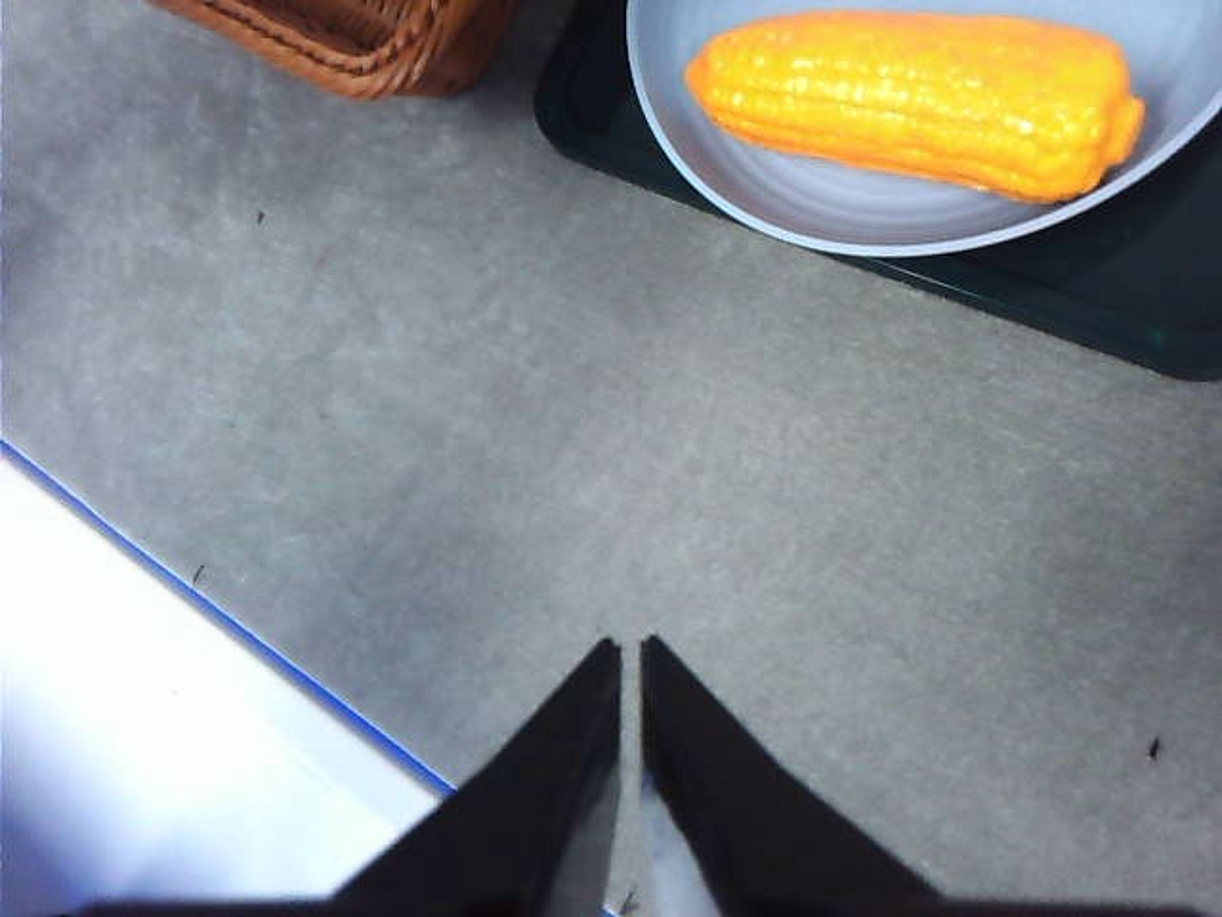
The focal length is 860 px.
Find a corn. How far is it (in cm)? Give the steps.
Position in the image: (1012, 106)
Endpoints: (709, 44), (1139, 133)
Apparent size = √((1139 − 709)² + (133 − 44)²) = 439 px
True size ≈ 13.1 cm
Depth = focal length × true size / apparent size = 860 × 13.1 / 439 = 25.7 cm
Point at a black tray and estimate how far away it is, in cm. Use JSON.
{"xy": [1121, 281], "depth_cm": 26.0}
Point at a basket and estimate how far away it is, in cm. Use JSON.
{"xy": [354, 67], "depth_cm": 30.8}
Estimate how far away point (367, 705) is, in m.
0.323
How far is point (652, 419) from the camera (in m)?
0.307
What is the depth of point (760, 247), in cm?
30.6
